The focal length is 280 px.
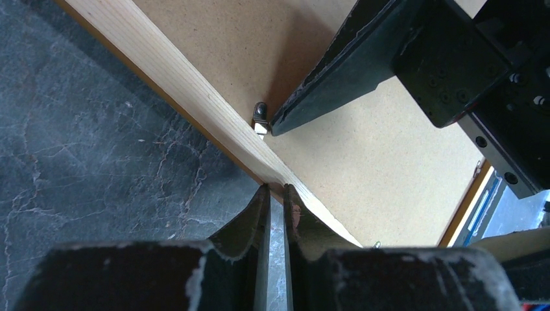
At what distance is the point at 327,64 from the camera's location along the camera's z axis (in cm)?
11.8

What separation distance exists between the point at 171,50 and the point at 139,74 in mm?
15

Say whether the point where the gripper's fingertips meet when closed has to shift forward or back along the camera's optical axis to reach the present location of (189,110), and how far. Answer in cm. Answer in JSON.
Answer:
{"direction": "back", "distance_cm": 4.0}

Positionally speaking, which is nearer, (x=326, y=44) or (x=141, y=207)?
(x=141, y=207)

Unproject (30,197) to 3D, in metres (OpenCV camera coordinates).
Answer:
(-0.092, 0.015, 0.102)

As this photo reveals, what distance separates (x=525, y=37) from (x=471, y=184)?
0.297 m

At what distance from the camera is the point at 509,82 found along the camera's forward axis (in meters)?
0.116

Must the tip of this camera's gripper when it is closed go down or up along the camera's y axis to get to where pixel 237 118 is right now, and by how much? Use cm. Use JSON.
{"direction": "up", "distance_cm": 3.5}

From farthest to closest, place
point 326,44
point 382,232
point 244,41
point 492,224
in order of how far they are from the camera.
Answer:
1. point 492,224
2. point 382,232
3. point 326,44
4. point 244,41

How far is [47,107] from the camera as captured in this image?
3.89 inches

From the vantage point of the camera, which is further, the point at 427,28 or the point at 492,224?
the point at 492,224

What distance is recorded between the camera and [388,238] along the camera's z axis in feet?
0.823

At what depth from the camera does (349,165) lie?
19.3cm

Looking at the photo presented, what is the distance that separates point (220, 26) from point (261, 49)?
0.022 m

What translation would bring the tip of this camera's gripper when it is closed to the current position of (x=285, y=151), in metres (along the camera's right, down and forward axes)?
(0.005, -0.021, 0.008)

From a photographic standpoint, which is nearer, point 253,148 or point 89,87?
point 89,87

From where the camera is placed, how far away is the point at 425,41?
128 millimetres

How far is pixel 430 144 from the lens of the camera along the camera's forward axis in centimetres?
25.7

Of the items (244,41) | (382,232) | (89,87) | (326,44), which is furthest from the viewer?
(382,232)

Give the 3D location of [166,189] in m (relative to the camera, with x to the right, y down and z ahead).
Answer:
(-0.053, 0.016, 0.132)

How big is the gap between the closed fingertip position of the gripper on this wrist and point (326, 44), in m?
0.086

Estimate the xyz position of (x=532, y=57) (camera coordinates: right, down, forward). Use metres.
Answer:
(0.095, -0.037, 0.105)

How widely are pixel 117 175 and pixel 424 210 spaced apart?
276mm

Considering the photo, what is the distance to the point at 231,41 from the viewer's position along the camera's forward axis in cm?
12.2

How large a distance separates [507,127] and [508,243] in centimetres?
5.7

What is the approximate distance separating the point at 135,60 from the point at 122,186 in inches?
2.16

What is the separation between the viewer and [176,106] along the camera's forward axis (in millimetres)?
109
